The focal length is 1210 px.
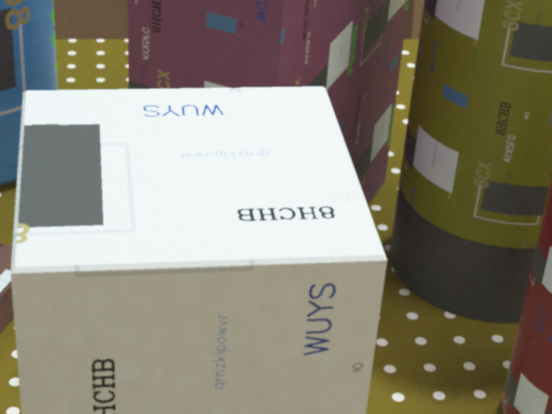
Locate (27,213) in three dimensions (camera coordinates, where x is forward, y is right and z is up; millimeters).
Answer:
(226, -47, -1)

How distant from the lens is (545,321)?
1.402 feet

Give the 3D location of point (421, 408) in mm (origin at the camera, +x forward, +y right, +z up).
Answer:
(472, 57, -79)

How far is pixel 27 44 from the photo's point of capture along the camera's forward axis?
54.9 cm

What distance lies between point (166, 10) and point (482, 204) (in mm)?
155

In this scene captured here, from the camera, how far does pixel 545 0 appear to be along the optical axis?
43.7 cm

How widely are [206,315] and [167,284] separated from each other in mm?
10

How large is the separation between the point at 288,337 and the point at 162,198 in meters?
0.036

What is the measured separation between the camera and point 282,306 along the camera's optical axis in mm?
225

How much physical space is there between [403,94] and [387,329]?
0.212m

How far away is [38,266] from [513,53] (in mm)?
280

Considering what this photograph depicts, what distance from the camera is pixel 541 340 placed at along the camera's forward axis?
0.432 metres

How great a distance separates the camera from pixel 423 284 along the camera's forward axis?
1.724 ft

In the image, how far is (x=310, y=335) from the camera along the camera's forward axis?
23.0 centimetres

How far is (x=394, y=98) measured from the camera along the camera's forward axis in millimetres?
579

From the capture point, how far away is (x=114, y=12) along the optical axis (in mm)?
854

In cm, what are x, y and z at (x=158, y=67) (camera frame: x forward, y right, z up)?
(43.6, -4.3, 5.0)
